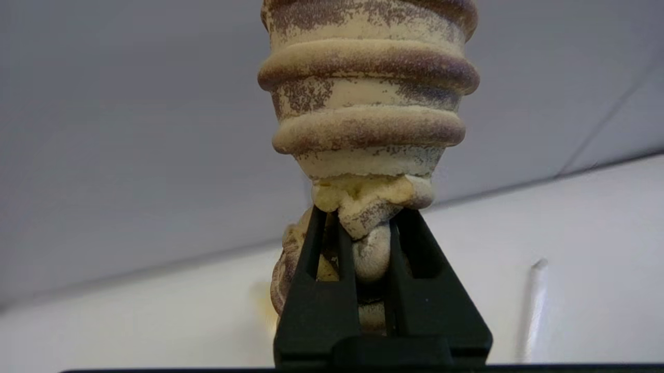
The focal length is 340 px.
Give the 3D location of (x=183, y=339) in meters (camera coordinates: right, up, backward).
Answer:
(-0.187, -0.181, -0.405)

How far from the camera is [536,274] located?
1.458 ft

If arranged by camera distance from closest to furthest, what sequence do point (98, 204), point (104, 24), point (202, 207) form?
point (104, 24), point (98, 204), point (202, 207)

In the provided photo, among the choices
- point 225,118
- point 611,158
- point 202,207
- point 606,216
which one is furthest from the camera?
point 611,158

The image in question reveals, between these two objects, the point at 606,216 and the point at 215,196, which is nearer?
the point at 215,196

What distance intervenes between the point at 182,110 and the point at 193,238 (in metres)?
0.20

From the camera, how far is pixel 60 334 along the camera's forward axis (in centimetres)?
41.0

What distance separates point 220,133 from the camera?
0.971 feet

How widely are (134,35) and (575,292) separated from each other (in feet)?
1.78

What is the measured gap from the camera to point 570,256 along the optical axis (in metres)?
0.46

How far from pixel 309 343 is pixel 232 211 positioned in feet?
1.14

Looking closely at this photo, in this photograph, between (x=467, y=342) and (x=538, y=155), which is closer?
(x=467, y=342)

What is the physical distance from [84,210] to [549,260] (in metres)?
0.56

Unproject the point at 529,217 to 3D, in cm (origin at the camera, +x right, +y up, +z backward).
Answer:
(29.0, -4.0, -50.1)

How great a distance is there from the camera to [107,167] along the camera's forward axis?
0.953 ft

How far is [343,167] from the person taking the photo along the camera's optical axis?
87mm

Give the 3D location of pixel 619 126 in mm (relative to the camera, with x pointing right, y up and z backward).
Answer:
(407, 93, -478)

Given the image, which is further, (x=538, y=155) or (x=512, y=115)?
(x=538, y=155)

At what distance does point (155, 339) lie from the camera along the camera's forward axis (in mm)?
406

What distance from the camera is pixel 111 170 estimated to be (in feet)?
0.97

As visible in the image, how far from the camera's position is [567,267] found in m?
0.45

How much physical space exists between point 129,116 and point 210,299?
0.874 ft

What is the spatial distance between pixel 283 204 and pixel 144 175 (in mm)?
153
